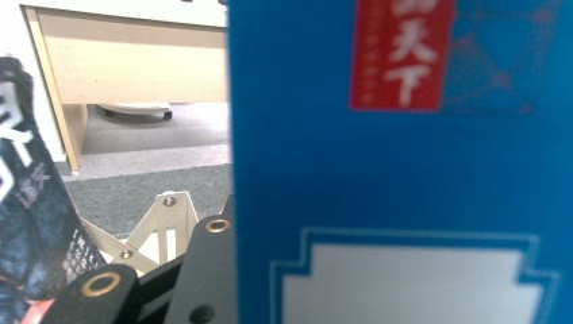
[request] What's nearer the camera in this picture, the spot at pixel (183, 172) or the spot at pixel (46, 110)?
[reply] spot at pixel (46, 110)
[request] Camera distance of the spot at pixel (118, 115) (cm)? Just the number.
[reply] 181
[request] Compare the depth of the spot at pixel (165, 62) and the spot at pixel (115, 240); which is closer to the camera?
[reply] spot at pixel (115, 240)
[request] Tell me the distance between the spot at pixel (115, 240) and the spot at pixel (99, 159). (in cm) Just the number.
[reply] 146
[request] is the camera less than 200 cm away from the spot at pixel (99, 159)
(yes/no)
[reply] yes
[request] What is the depth value of the spot at pixel (164, 96) (cm)? Just the number.
[reply] 133
[request] Please compute the straight-line distance between the spot at pixel (183, 172) and the spot at pixel (165, 62). (in cm) Just the number.
[reply] 53
[request] Distance, the spot at pixel (164, 96) to the spot at pixel (46, 110) (cm)? Just the number.
[reply] 44
